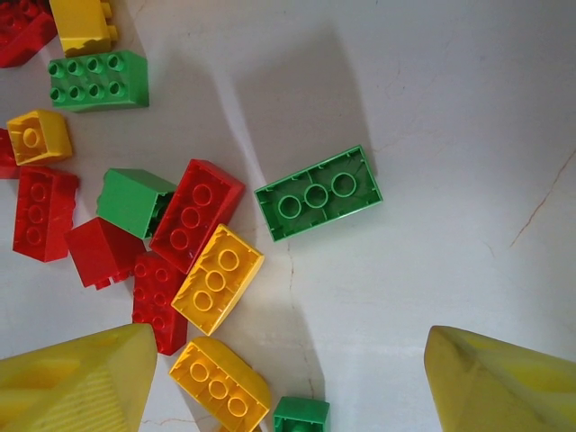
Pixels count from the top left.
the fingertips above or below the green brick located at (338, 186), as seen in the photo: below
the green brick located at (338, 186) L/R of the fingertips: right
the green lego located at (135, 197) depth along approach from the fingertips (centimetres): 12
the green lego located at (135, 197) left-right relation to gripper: left
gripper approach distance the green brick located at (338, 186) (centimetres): 11
